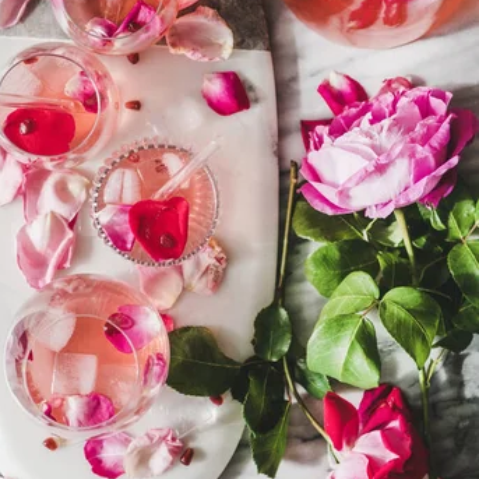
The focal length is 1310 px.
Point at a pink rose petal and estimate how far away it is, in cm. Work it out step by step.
Position in the image: (43, 249)
Edges: (31, 285), (55, 212)
Span in the image = sqrt((55 - 31)**2 + (285 - 212)**2) = 77 px
Real span ~ 4.6 cm
Depth = focal length * real span / span in the image = 1310 * 4.6 / 77 = 78.3 cm
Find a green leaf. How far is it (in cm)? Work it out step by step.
Position in the image: (411, 320)
Edges: (398, 288), (426, 359)
Span in the image = sqrt((426 - 398)**2 + (359 - 288)**2) = 76 px
Real span ~ 4.2 cm
Depth = focal length * real span / span in the image = 1310 * 4.2 / 76 = 72.4 cm
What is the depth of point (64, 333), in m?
0.74
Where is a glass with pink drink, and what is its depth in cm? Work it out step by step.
Position in the image: (87, 355)
Edges: (6, 376), (166, 333)
Span in the image = sqrt((166 - 6)**2 + (376 - 333)**2) = 166 px
Real span ~ 9.5 cm
Depth = focal length * real span / span in the image = 1310 * 9.5 / 166 = 75.0 cm
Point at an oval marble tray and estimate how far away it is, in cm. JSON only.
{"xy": [159, 112], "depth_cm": 79.1}
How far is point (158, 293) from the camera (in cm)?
78.6
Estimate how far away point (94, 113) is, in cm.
76.8
